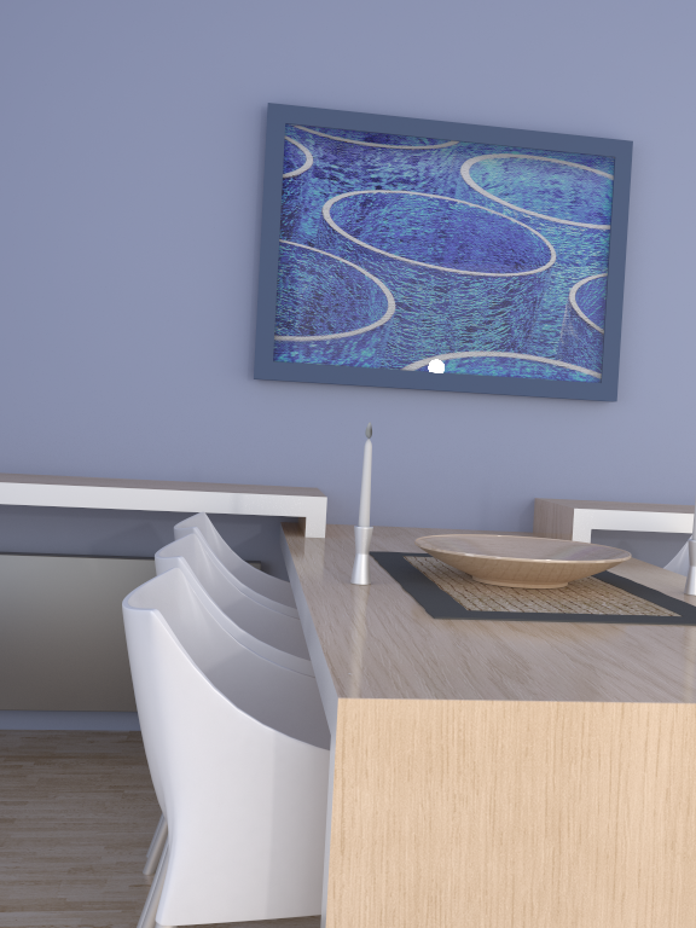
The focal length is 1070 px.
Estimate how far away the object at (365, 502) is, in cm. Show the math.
Edge pixels: (370, 424), (359, 584)
True span ≈ 34.4 cm
Span in the image = √((370 - 359)² + (584 - 424)²) = 160 px
Distance = focal length · true span / span in the image = 1070 · 34.4 / 160 = 230.1 cm
